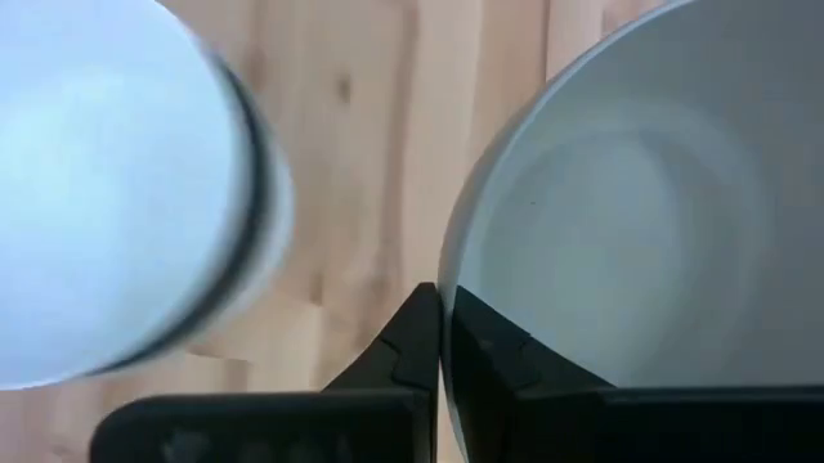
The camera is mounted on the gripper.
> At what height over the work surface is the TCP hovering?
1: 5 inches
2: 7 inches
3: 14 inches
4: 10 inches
2: 7 inches
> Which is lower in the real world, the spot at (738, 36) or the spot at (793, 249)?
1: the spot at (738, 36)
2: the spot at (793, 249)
2: the spot at (793, 249)
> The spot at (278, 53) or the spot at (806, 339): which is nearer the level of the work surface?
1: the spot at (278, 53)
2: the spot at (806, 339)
1: the spot at (278, 53)
